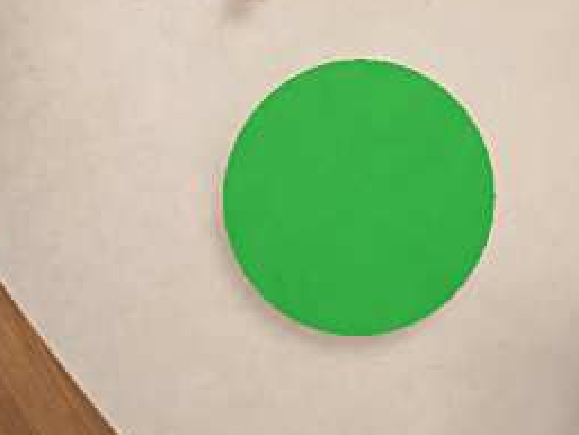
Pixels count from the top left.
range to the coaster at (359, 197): 18.4 cm.
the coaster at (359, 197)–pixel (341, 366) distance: 6.0 cm.
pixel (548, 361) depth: 20.3 cm.
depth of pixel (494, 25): 18.4 cm.
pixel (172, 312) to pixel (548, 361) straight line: 14.4 cm.
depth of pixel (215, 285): 18.9 cm.
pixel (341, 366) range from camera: 19.6 cm.
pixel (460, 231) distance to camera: 18.9 cm.
